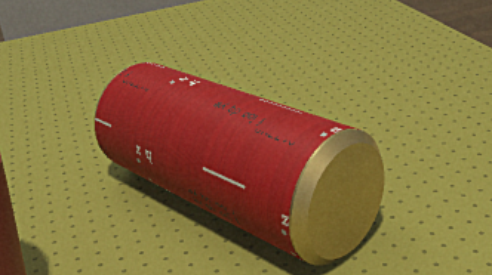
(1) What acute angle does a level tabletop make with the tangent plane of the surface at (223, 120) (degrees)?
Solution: Approx. 25°
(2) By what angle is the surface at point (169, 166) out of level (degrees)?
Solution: Approx. 83°
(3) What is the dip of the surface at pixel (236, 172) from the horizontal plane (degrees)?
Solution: Approx. 61°
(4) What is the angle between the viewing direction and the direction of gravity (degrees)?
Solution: Approx. 62°
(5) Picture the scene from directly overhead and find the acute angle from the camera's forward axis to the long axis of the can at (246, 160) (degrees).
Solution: Approx. 40°
